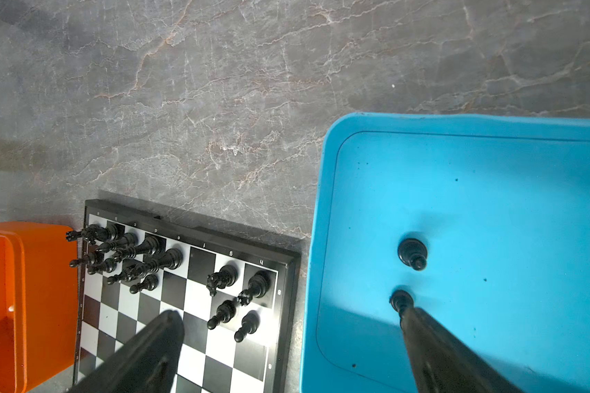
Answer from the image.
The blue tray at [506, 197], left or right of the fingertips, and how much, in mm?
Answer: 145 millimeters to the right
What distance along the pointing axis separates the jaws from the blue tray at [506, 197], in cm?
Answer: ~7.3 centimeters
